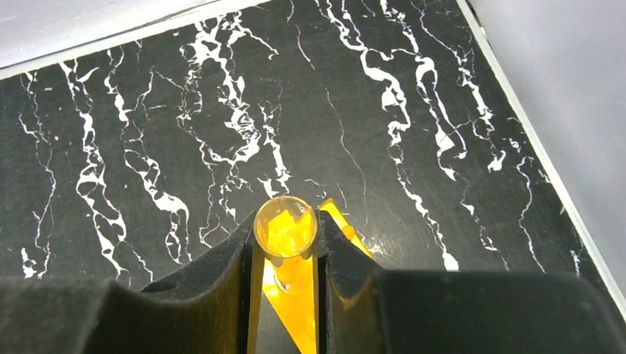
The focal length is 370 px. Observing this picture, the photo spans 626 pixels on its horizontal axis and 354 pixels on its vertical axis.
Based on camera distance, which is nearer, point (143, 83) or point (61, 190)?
point (61, 190)

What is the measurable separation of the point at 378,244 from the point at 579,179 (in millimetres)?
186

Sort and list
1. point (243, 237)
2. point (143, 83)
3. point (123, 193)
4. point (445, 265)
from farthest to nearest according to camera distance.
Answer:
point (143, 83), point (123, 193), point (445, 265), point (243, 237)

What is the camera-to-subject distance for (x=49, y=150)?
0.333m

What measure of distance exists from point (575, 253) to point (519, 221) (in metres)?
0.049

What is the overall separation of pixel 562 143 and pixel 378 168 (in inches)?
6.49

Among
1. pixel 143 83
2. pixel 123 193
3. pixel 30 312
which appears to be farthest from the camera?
pixel 143 83

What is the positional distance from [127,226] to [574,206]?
38.2 cm

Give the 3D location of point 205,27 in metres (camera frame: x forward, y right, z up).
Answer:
(0.367, -0.107, 0.149)

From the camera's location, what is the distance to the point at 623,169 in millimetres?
287

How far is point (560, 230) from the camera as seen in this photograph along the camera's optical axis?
1.008 ft

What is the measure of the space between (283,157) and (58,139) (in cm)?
21.0

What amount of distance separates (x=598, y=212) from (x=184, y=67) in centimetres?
39.2

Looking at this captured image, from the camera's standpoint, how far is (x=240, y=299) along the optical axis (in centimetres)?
9.4

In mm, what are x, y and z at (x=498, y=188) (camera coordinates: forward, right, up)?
(317, 158, -10)

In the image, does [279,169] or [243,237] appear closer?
[243,237]

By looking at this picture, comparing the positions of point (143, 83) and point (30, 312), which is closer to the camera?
point (30, 312)

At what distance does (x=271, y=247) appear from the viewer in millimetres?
120

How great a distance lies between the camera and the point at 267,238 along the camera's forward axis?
4.79 inches

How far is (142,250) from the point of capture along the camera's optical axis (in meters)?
0.307

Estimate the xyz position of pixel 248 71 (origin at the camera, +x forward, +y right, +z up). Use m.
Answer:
(0.353, -0.061, 0.101)

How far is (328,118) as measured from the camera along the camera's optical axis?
338 mm

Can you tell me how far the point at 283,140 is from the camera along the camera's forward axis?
1.091ft
